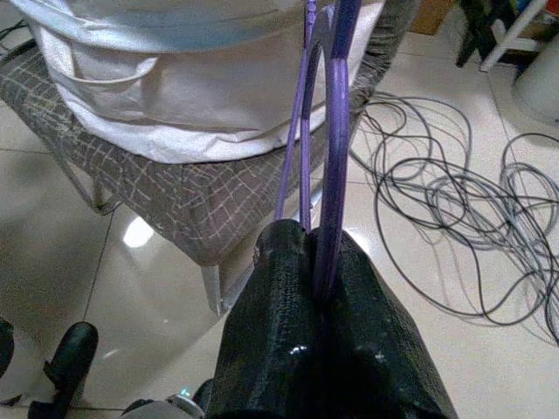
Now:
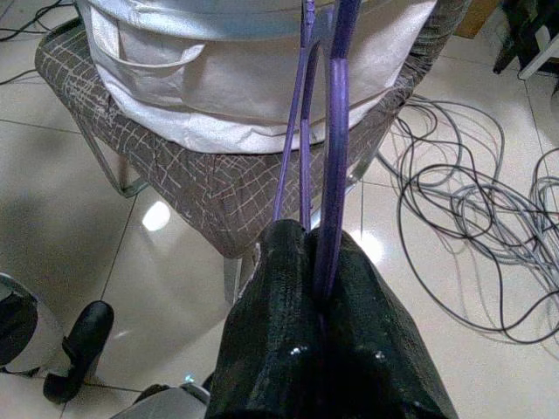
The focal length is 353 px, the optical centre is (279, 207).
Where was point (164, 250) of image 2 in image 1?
[145, 264]
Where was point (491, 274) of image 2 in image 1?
[469, 261]
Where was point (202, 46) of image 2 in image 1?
[155, 59]
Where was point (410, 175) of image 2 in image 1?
[384, 171]
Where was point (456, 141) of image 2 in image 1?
[426, 135]
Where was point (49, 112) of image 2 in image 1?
[17, 134]
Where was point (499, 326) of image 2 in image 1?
[480, 311]
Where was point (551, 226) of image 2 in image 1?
[522, 210]
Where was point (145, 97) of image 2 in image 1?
[107, 112]
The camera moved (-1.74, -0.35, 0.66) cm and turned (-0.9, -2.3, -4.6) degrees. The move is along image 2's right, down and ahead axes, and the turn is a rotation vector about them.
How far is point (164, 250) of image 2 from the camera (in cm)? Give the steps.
In image 1: (145, 264)
Lens distortion: small
With the camera's turn undone = (145, 264) rotated by (0.9, 2.3, 4.6) degrees = (157, 247)
Parallax in x = 157 − 164 = -7 px, too small to triangulate
Depth by eye ≈ 78.6 cm
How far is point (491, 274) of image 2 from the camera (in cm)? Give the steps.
In image 1: (469, 261)
Lens distortion: small
With the camera's turn undone = (469, 261) rotated by (0.9, 2.3, 4.6) degrees = (482, 272)
Parallax in x = 482 − 491 = -9 px, too small to triangulate
Depth by eye ≈ 84.7 cm
